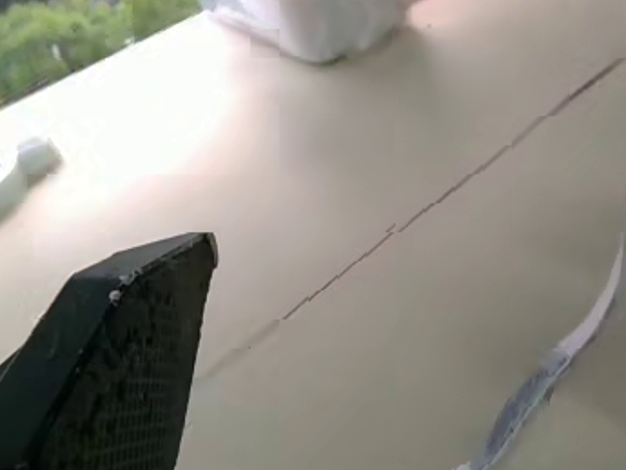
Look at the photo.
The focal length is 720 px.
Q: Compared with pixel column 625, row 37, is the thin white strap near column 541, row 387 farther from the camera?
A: No
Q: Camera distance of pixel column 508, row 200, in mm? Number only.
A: 273
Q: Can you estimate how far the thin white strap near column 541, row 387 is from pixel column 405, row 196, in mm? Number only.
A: 119
